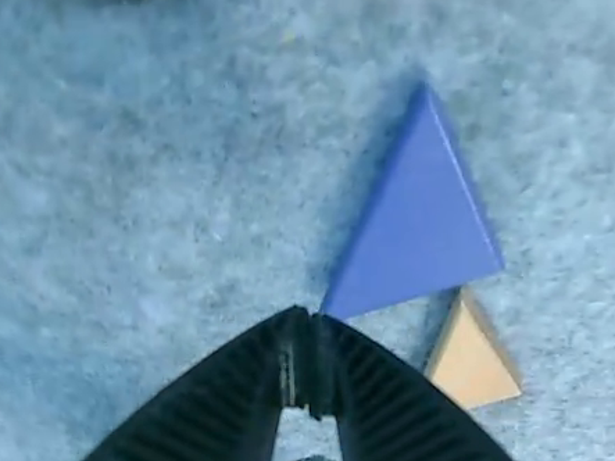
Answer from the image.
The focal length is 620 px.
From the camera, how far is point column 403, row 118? Point column 403, row 118 lies at roughly 13.0 centimetres from the camera.
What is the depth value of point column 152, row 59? The camera depth at point column 152, row 59 is 13.2 centimetres.
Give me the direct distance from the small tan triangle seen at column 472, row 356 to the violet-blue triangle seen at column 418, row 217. Measured in 3D, the distance from the small tan triangle seen at column 472, row 356 to the violet-blue triangle seen at column 418, row 217 is 4.4 centimetres.
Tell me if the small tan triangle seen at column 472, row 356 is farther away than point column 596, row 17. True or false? true
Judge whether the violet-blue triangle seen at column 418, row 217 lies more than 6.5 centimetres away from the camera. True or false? true
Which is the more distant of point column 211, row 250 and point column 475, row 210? Between point column 211, row 250 and point column 475, row 210, the object deeper in the scene is point column 211, row 250.
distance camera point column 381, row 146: From the viewpoint of this photo, point column 381, row 146 is 13.6 centimetres away.
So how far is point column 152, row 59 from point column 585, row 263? Measured in 3D, the distance from point column 152, row 59 to point column 585, row 263 is 10.9 centimetres.
